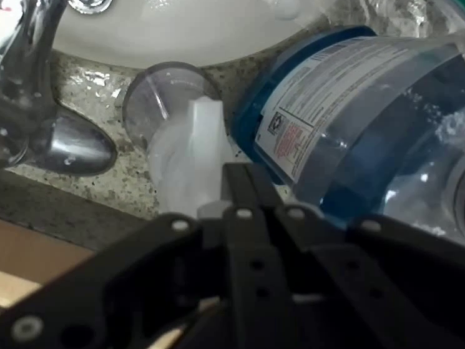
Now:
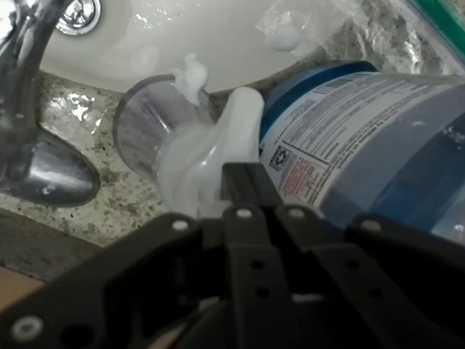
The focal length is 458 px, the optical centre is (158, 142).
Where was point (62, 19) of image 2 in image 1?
[78, 0]
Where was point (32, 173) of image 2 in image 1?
[54, 146]
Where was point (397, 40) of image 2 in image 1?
[401, 2]
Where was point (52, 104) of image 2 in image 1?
[69, 82]
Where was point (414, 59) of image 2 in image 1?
[419, 20]
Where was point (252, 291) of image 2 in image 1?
on the gripper
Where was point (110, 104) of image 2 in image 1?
[122, 80]
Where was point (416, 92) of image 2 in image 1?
[396, 56]
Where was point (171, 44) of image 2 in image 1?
[177, 19]
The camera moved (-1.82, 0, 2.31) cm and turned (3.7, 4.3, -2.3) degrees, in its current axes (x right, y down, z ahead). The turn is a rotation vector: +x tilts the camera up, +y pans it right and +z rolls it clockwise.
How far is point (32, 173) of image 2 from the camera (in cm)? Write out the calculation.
Match in image 1: (54, 146)
Lens distortion: small
Corrected for the turn = (54, 146) rotated by (-3.7, -4.3, 2.3) degrees = (16, 171)
Disparity in x = 16 - 32 = -16 px
Pixels from centre = 16 - 158 = -142 px
Depth = (focal length * move right - pixels from centre * move ahead) / disparity = (458 * (-1.82) - (-142) * 2.31) / (-16) = (-833.56 - (-328.02)) / (-16) = -505.54 / (-16) = 31.6 cm
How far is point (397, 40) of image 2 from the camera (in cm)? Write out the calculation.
Match in image 1: (401, 2)
Lens distortion: small
Corrected for the turn = (401, 2) rotated by (-3.7, -4.3, 2.3) degrees = (360, 47)
Disparity in x = 360 - 397 = -37 px
Pixels from centre = 360 - 158 = 202 px
Depth = (focal length * move right - pixels from centre * move ahead) / disparity = (458 * (-1.82) - 202 * 2.31) / (-37) = (-833.56 - 466.62) / (-37) = -1300.18 / (-37) = 35.1 cm
